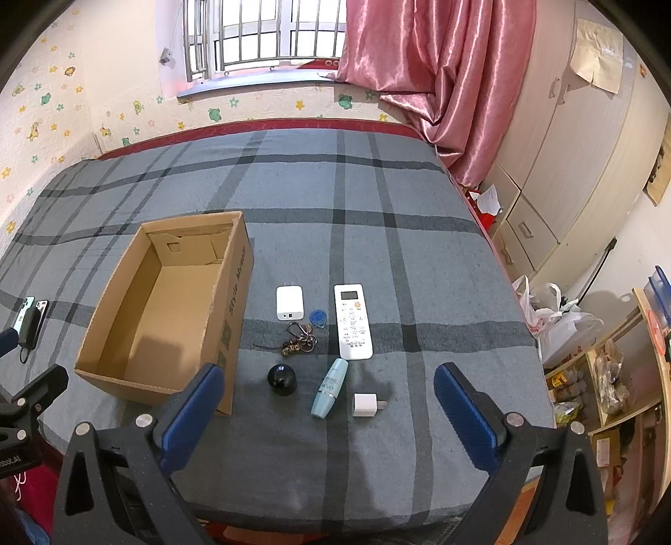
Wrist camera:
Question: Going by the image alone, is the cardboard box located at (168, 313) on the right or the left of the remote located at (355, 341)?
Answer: left

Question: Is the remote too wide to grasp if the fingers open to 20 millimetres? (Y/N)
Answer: Y.

